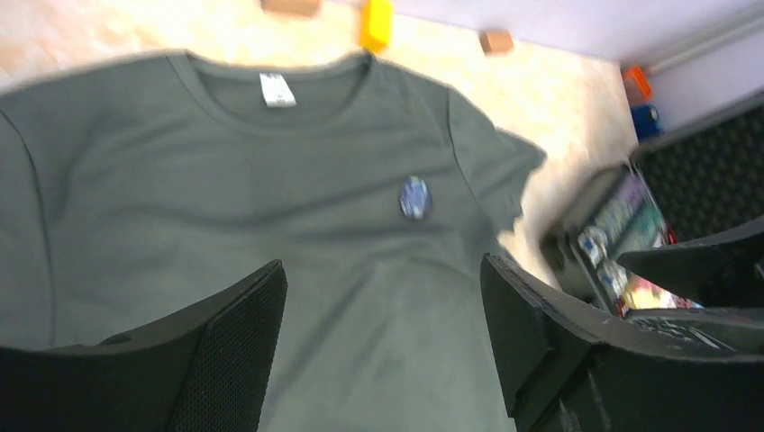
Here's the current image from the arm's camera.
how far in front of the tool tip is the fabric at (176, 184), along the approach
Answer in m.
0.126 metres
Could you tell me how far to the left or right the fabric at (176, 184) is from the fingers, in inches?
left 6.3 inches
